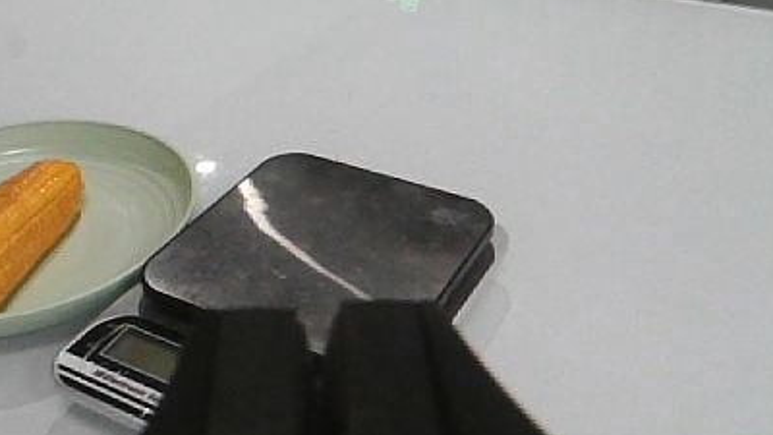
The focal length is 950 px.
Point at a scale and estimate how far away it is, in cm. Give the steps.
Pixel: (314, 246)
Opposite edges: (76, 337), (470, 199)
Apparent size = sqrt((470 - 76)**2 + (337 - 199)**2) = 417 px
Physical size ~ 20.8 cm
Depth = focal length * physical size / apparent size = 950 * 20.8 / 417 = 47.4 cm
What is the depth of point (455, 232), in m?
0.470
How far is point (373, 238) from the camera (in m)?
0.467
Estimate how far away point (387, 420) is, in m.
0.087
